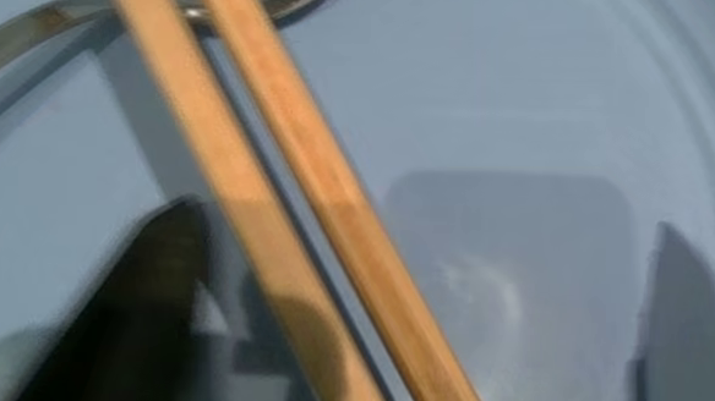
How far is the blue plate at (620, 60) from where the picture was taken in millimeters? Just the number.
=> 159
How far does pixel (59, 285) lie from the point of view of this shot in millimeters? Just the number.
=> 132
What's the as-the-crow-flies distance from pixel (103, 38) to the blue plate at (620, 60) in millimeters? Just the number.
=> 99
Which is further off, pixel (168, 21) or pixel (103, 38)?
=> pixel (103, 38)
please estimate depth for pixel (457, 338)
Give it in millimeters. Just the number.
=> 134
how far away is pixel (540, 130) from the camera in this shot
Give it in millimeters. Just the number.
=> 152
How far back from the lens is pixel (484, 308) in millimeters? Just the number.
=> 136
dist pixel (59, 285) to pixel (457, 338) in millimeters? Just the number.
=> 65
